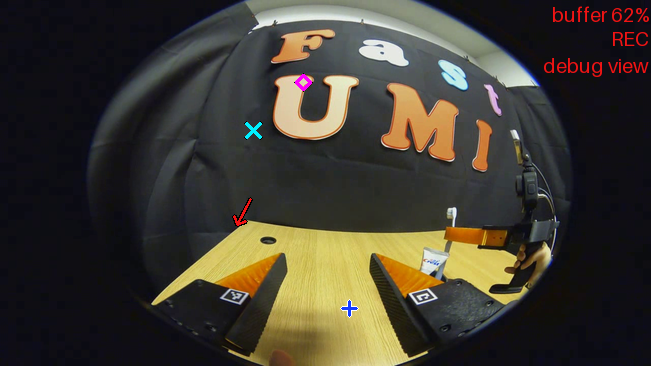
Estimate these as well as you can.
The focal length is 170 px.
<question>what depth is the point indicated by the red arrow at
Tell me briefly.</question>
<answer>Estimated at 620 mm.</answer>
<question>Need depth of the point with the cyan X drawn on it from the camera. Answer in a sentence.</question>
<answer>It's 561 mm away.</answer>
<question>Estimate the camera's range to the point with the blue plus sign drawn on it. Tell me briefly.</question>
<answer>235 mm or so.</answer>
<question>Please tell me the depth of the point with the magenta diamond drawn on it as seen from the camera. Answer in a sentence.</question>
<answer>That's 528 mm.</answer>
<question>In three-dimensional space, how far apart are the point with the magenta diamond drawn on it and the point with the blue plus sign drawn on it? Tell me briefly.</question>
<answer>Close to 825 mm.</answer>
